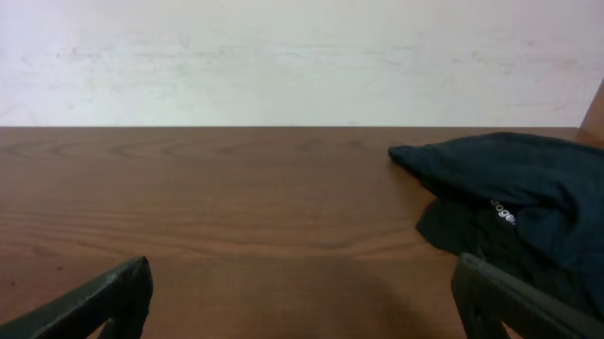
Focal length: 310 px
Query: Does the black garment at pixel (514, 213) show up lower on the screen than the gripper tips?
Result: No
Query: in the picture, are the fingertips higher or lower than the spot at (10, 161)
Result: Lower
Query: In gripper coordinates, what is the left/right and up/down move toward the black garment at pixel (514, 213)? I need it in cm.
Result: 23.4 cm right, then 11.1 cm down
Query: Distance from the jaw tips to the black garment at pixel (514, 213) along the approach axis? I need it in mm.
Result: Approx. 212 mm
